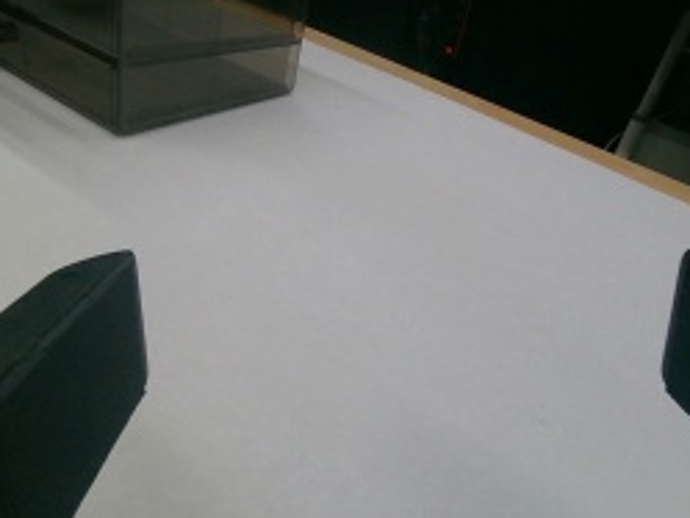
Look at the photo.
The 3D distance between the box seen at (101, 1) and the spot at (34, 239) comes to 11.7 centimeters.
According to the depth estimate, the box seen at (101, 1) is 26.3 centimeters from the camera.
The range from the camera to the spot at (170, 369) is 17.8 centimeters.
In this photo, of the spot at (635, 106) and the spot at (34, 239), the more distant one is the spot at (635, 106).
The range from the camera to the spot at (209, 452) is 15.7 centimeters.
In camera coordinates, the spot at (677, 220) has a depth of 34.9 centimeters.
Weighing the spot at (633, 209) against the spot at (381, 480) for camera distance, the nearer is the spot at (381, 480).
